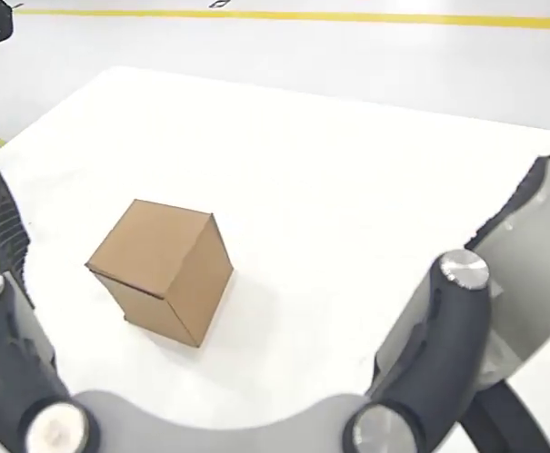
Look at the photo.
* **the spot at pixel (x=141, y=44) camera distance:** 2.342 m.
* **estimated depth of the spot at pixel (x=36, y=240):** 0.520 m.
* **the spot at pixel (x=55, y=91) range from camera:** 2.124 m.
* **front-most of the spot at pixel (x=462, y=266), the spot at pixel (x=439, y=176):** The spot at pixel (x=462, y=266).
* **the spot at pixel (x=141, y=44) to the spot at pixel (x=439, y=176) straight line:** 2.350 m.
